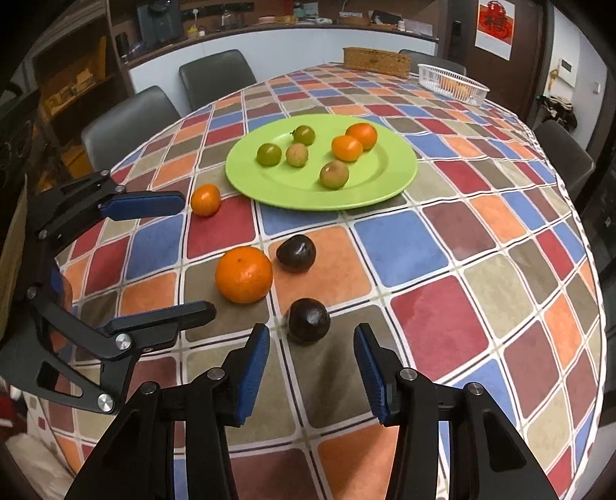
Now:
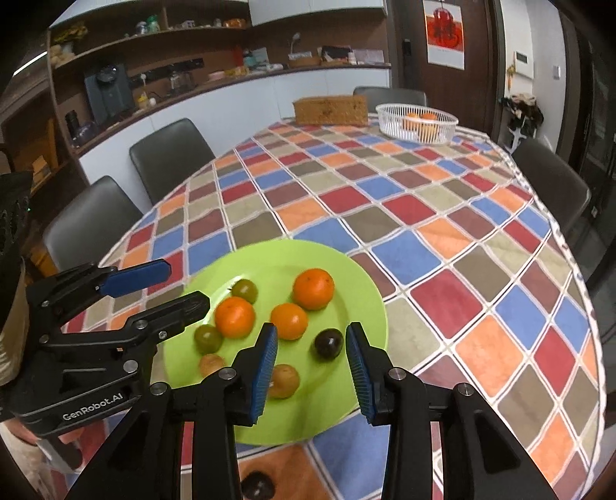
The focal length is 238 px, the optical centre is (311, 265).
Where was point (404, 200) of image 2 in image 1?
[433, 122]
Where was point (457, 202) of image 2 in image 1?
[476, 136]
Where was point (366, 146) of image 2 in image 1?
[405, 89]
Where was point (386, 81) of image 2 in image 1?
[431, 52]
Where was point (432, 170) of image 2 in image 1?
[459, 115]
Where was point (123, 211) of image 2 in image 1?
[167, 117]
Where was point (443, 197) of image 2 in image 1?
[465, 129]
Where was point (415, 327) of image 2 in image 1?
[437, 180]
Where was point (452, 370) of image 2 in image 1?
[467, 212]
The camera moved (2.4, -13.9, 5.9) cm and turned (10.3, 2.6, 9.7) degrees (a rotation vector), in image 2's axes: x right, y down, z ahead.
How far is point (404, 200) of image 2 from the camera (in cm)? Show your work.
In image 1: (433, 122)
Lens distortion: too large to triangulate
Depth by eye ≈ 35.3 cm
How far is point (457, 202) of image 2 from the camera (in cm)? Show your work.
In image 1: (476, 136)
Lens distortion: too large to triangulate
Depth by eye ≈ 34.0 cm
